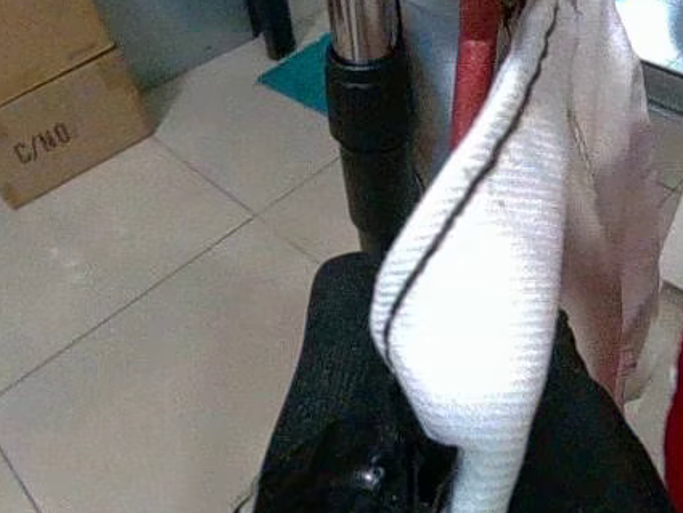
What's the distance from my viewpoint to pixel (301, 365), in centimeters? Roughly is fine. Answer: Looks like 7 cm.
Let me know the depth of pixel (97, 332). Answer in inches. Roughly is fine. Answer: Pixel (97, 332) sits about 42 in away.
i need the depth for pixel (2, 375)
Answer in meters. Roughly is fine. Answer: 1.05 m from the camera.
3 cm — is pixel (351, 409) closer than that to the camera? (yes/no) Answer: No
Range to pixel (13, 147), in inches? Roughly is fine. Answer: Estimated at 48 in.
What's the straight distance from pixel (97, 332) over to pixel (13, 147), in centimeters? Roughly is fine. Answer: Looks like 41 cm.
